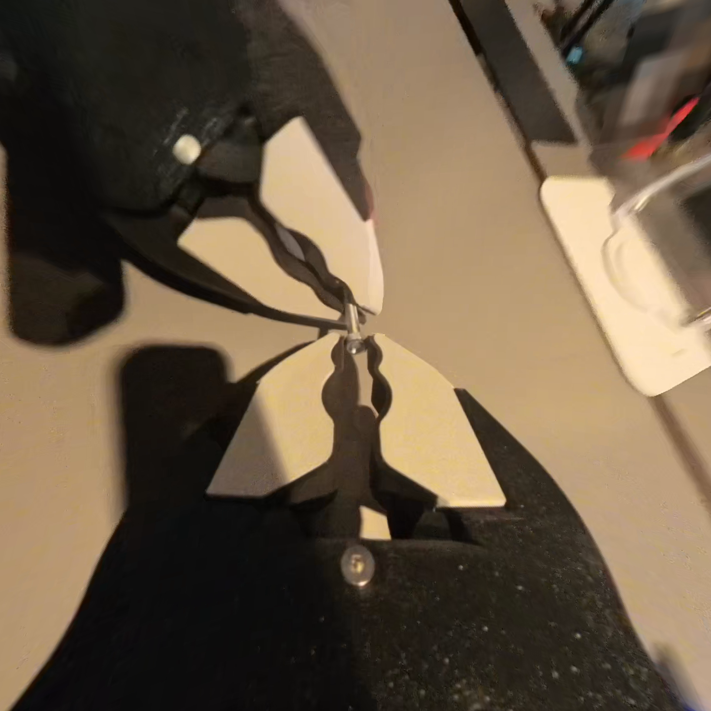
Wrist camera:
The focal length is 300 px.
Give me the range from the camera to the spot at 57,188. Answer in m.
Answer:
0.147
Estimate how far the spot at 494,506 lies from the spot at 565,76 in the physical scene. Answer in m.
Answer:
0.574
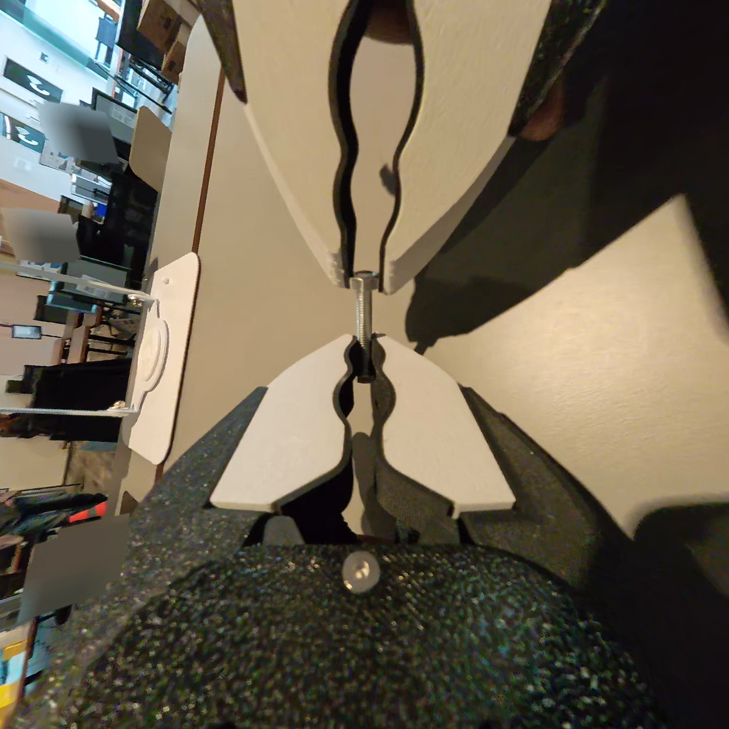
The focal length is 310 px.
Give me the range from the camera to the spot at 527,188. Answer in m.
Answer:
0.120
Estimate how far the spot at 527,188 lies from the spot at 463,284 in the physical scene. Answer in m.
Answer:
0.043
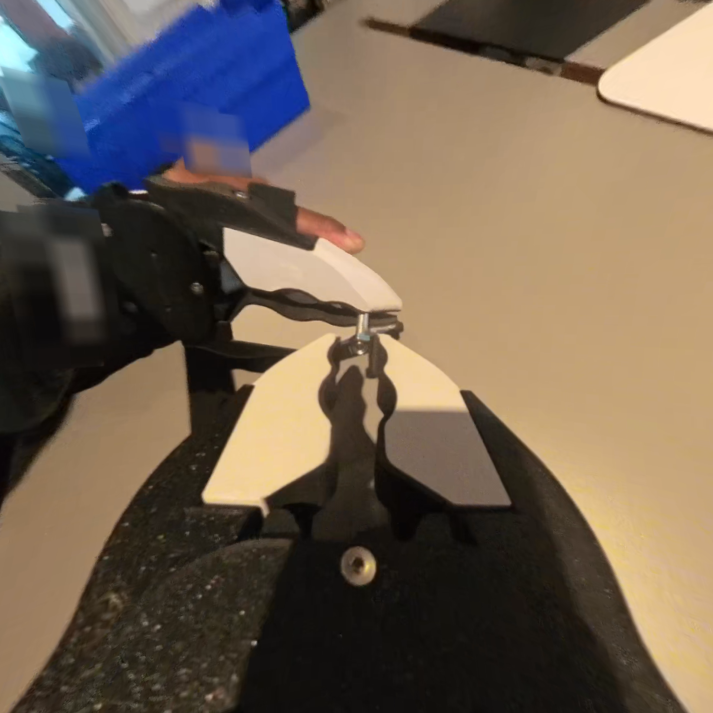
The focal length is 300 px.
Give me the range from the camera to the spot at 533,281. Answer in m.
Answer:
0.178
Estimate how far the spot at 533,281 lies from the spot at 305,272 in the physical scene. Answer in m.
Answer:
0.135
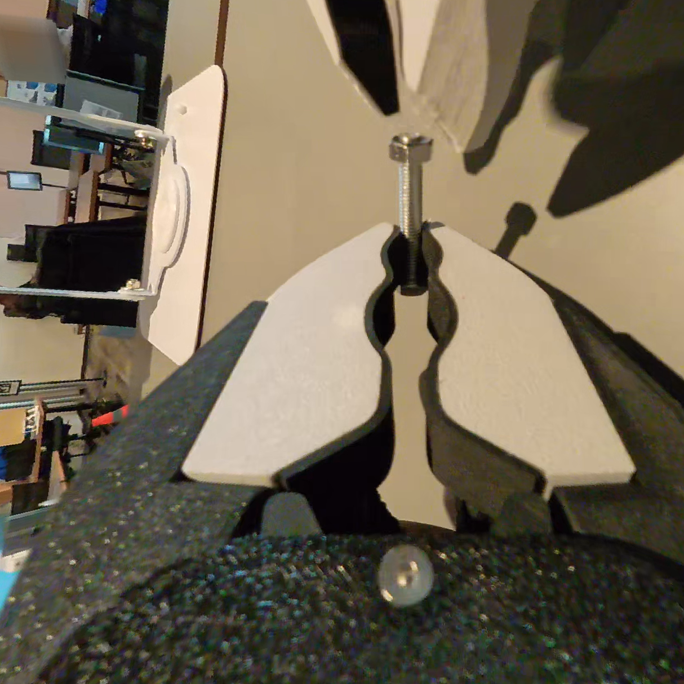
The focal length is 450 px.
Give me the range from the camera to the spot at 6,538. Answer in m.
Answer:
3.673
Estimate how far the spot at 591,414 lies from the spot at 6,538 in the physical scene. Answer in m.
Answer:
4.395
